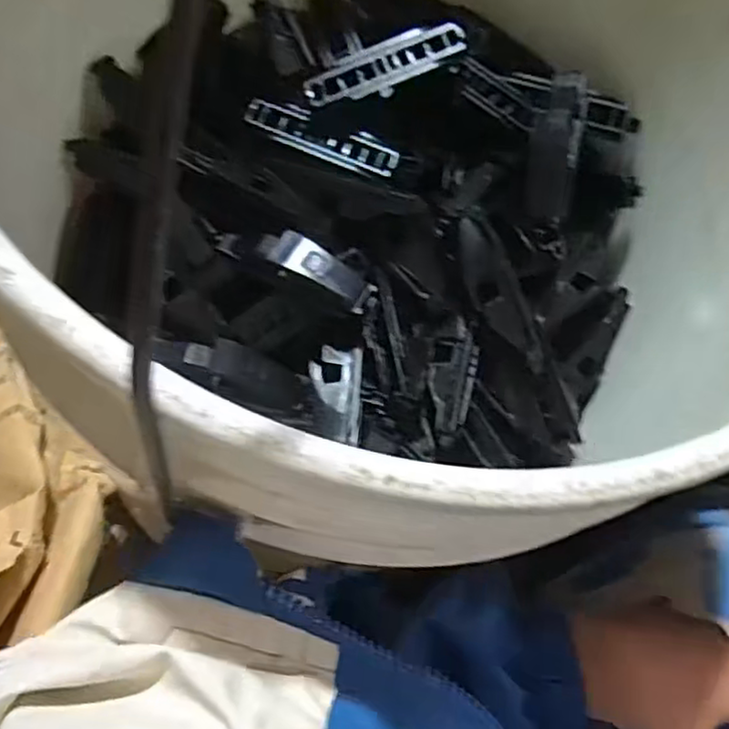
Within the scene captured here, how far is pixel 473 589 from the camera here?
0.245m

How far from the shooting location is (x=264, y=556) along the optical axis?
258 mm

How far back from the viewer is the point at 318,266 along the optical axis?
28.6 centimetres

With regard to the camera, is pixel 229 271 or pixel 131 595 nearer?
pixel 131 595

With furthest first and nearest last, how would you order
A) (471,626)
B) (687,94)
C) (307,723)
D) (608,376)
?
1. (608,376)
2. (687,94)
3. (471,626)
4. (307,723)

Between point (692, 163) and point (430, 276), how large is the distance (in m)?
0.126

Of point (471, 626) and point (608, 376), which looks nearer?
point (471, 626)

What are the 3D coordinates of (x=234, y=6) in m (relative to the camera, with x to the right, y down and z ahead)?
(-0.063, -0.174, 0.329)

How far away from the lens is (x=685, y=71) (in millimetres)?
296

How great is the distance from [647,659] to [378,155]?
0.249 metres

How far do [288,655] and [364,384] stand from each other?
0.490 feet

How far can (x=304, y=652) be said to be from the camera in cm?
18.1

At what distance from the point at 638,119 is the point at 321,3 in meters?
0.164

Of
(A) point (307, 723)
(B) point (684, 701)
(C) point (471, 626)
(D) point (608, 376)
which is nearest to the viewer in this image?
(A) point (307, 723)

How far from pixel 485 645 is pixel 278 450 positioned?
6.12 inches

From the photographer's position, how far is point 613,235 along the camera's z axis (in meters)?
0.364

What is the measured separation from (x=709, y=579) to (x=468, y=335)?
191mm

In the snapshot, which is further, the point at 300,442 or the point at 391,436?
the point at 391,436

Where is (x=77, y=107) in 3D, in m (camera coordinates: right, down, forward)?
(-0.127, -0.114, 0.300)

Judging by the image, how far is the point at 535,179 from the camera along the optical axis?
0.313 m

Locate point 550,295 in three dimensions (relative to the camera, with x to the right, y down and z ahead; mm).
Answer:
(94, -35, 341)

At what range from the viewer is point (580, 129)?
1.058 ft

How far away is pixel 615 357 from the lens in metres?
0.348
